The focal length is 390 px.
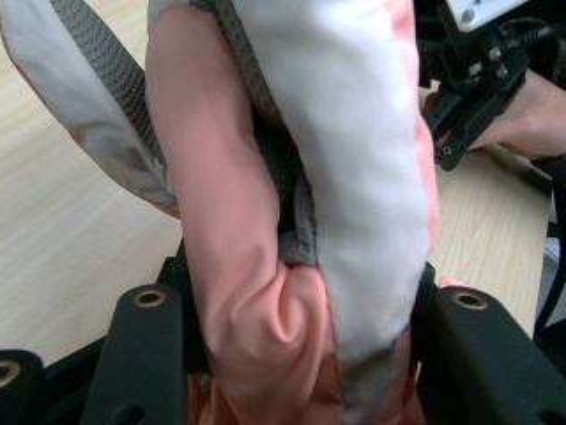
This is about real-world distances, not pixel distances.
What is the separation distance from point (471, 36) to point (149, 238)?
239 mm

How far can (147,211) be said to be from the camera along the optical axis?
0.227m

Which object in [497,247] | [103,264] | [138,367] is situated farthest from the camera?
[497,247]

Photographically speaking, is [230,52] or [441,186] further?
[441,186]

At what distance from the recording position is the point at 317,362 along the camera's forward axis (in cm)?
7.1

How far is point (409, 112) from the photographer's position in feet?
0.213

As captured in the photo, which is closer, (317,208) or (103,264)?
(317,208)

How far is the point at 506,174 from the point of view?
0.385 meters

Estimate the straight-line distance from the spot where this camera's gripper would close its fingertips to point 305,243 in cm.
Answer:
4.3

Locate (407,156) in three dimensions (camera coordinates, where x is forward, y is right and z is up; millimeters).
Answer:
(66, 21, 9)

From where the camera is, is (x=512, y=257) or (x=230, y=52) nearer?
(x=230, y=52)

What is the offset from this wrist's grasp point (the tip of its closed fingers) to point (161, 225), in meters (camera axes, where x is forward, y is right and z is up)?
(0.113, -0.073, 0.000)

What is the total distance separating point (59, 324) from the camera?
0.597 feet

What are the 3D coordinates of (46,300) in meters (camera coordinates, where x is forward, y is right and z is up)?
(0.185, -0.120, -0.044)

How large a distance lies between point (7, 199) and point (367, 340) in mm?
212

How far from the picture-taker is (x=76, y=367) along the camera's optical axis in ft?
0.211

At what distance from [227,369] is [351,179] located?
42mm

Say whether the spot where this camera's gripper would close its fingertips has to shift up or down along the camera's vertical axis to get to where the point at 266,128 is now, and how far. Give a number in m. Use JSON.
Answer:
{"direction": "up", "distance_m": 0.024}

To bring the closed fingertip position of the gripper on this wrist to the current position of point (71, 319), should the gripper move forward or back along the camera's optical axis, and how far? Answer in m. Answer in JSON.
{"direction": "forward", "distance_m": 0.071}

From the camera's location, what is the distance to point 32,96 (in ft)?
0.763

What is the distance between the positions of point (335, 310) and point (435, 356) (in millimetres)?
21

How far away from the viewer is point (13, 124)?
21.9 cm

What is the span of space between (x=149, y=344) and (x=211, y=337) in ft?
0.046

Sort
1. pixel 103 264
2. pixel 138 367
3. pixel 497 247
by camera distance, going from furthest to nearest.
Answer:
1. pixel 497 247
2. pixel 103 264
3. pixel 138 367

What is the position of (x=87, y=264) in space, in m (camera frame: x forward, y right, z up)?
(0.200, -0.106, -0.028)

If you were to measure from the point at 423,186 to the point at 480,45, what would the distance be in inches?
9.18

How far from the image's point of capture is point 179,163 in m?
0.069
